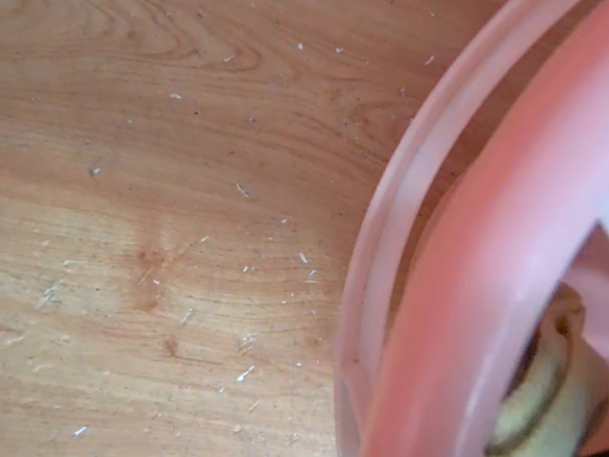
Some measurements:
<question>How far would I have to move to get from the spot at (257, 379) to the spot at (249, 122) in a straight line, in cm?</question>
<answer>Straight line: 10.7 centimetres.</answer>
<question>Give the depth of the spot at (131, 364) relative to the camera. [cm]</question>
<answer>24.0 centimetres.</answer>
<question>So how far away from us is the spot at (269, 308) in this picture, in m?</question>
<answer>About 0.245 metres.</answer>
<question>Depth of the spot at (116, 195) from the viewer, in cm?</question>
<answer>It's 24.4 centimetres away.</answer>
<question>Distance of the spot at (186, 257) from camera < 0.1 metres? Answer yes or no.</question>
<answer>no</answer>
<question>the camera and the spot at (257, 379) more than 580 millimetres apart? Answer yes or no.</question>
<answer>no</answer>
